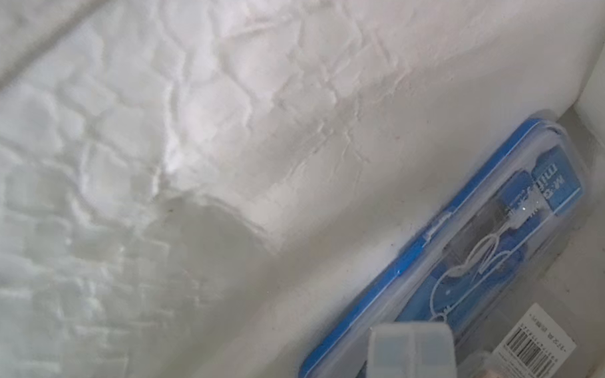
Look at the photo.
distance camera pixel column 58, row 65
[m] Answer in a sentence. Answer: The z-distance from the camera to pixel column 58, row 65 is 0.057 m.
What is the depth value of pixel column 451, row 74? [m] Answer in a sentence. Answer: Along the camera's viewing axis, pixel column 451, row 74 is 0.099 m out.
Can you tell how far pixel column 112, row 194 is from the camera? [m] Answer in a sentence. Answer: The estimated depth of pixel column 112, row 194 from the camera is 0.068 m.
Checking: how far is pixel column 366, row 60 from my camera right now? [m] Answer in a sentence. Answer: From the lens, pixel column 366, row 60 is about 0.078 m away.
